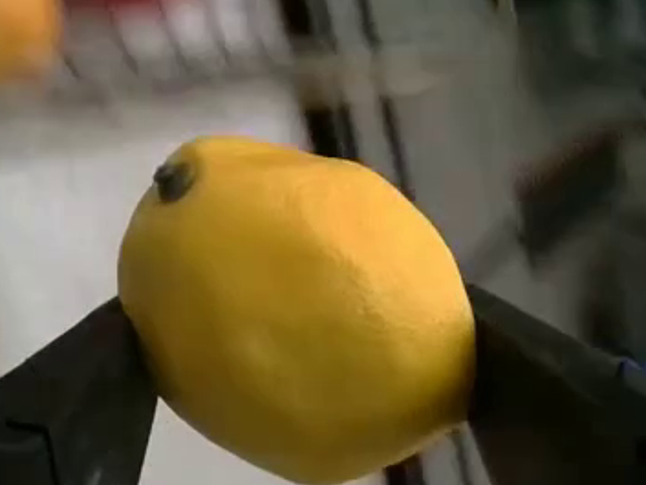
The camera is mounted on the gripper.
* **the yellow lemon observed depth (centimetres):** 7.7
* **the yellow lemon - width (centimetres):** 5.4
